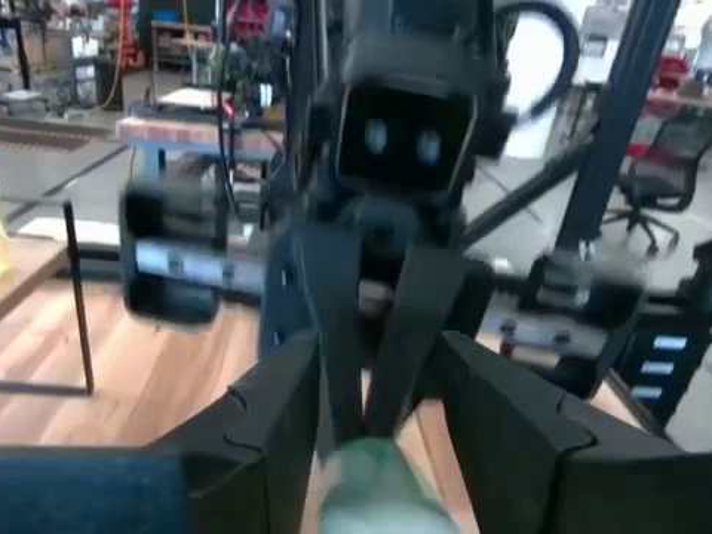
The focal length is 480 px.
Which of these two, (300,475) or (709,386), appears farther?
(709,386)

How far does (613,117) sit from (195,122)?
1.335m

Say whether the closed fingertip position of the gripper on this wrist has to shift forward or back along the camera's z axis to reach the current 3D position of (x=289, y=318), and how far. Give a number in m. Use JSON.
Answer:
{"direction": "forward", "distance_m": 0.053}

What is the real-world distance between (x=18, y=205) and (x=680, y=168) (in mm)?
4377

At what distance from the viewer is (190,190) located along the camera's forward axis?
173mm

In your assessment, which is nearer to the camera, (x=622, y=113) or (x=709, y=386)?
(x=622, y=113)

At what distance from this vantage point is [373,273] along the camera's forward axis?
0.175 metres

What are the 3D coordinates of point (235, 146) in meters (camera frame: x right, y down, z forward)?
(-0.382, -0.381, 1.506)

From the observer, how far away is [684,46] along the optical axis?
15.042ft

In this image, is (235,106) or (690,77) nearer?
(235,106)

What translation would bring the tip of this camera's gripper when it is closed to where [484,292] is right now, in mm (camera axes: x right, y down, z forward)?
(34, -12, 45)

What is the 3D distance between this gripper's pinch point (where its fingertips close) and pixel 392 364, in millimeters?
29

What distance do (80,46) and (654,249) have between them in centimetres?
539.1

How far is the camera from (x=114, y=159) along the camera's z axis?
11.968 feet

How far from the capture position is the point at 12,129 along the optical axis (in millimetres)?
3916

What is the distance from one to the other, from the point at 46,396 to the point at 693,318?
77.4 centimetres

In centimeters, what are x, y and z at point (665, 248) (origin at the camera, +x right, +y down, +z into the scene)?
(216.8, -13.0, 339.7)

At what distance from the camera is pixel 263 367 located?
8.4 centimetres

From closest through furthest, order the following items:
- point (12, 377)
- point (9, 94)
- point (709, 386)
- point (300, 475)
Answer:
point (300, 475) → point (12, 377) → point (709, 386) → point (9, 94)

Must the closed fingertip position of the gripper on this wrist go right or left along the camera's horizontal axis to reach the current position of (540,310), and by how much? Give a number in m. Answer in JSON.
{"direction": "right", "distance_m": 0.056}

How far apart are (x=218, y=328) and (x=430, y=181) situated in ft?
1.356

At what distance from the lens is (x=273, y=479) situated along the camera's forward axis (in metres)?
0.060

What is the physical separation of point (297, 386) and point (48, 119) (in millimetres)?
5273

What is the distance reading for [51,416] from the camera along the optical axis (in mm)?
388

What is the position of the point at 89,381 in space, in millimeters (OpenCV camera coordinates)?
(-234, 101, 413)

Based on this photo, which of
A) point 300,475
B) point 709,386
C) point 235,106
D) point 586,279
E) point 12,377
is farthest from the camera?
point 709,386

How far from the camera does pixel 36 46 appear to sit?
4.590 meters
